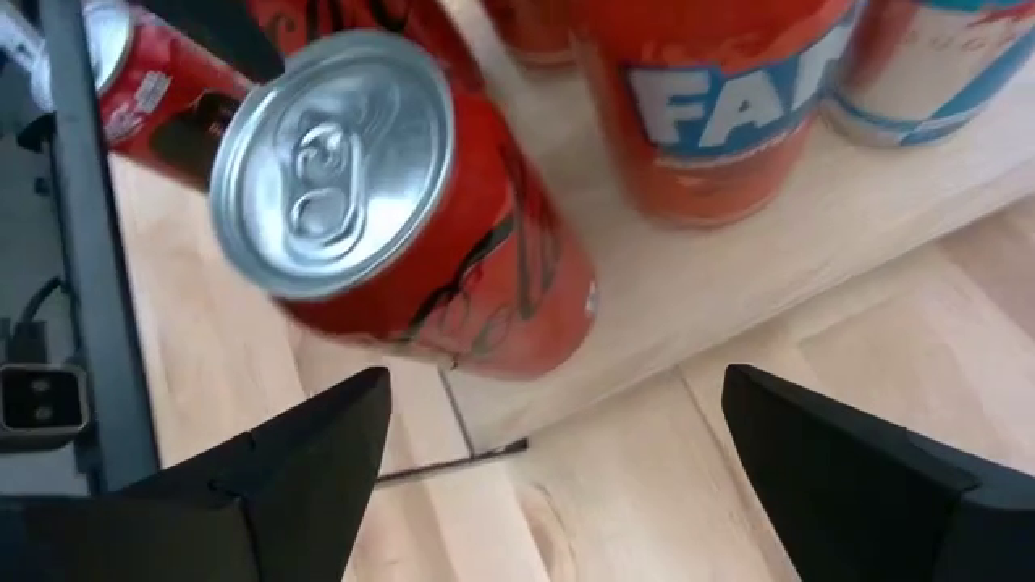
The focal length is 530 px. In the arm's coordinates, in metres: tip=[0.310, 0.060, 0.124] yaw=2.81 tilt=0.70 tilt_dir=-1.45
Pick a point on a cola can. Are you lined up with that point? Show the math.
Cola can: at (390, 225)
Where the gripper would land, going straight down: (638, 410)
Offset right in the image ~ -0.020 m
Offset up in the image ~ 0.024 m
Image right, in the arm's axes = (cos(yaw), sin(yaw)) = (cos(2.81), sin(2.81)) = (-0.946, 0.326)
Image up, in the arm's axes = (-sin(yaw), cos(yaw)) = (-0.326, -0.946)
Move = offset right * image right + offset up * image up = -0.020 * (-0.946, 0.326) + 0.024 * (-0.326, -0.946) = (0.011, -0.029) m
New position = tip + move = (0.310, 0.060) + (0.011, -0.029) = (0.321, 0.031) m
Distance to move = sqrt(0.011**2 + (-0.029)**2) = 0.031 m
Lined up (within 0.02 m)? 0.031 >= 0.02, so no
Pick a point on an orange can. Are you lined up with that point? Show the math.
Orange can: at (705, 70)
Where the gripper would land, going straight down: (638, 410)
Offset right in the image ~ 0.033 m
Offset up in the image ~ 0.059 m
Image right, in the arm's axes = (cos(yaw), sin(yaw)) = (cos(2.81), sin(2.81)) = (-0.946, 0.326)
Image up, in the arm's axes = (-sin(yaw), cos(yaw)) = (-0.326, -0.946)
Move = offset right * image right + offset up * image up = 0.033 * (-0.946, 0.326) + 0.059 * (-0.326, -0.946) = (-0.050, -0.045) m
New position = tip + move = (0.310, 0.060) + (-0.050, -0.045) = (0.260, 0.015) m
Distance to move = sqrt((-0.050)**2 + (-0.045)**2) = 0.067 m
Lined up (within 0.02 m)? 0.067 >= 0.02, so no
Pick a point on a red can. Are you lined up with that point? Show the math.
Red can: at (170, 89)
Where the gripper would land, going straight down: (638, 410)
Offset right in the image ~ -0.172 m
Offset up in the image ~ 0.127 m
Image right, in the arm's axes = (cos(yaw), sin(yaw)) = (cos(2.81), sin(2.81)) = (-0.946, 0.326)
Image up, in the arm's axes = (-sin(yaw), cos(yaw)) = (-0.326, -0.946)
Move = offset right * image right + offset up * image up = -0.172 * (-0.946, 0.326) + 0.127 * (-0.326, -0.946) = (0.121, -0.176) m
New position = tip + move = (0.310, 0.060) + (0.121, -0.176) = (0.431, -0.116) m
Distance to move = sqrt(0.121**2 + (-0.176)**2) = 0.214 m
Lined up (within 0.02 m)? 0.214 >= 0.02, so no
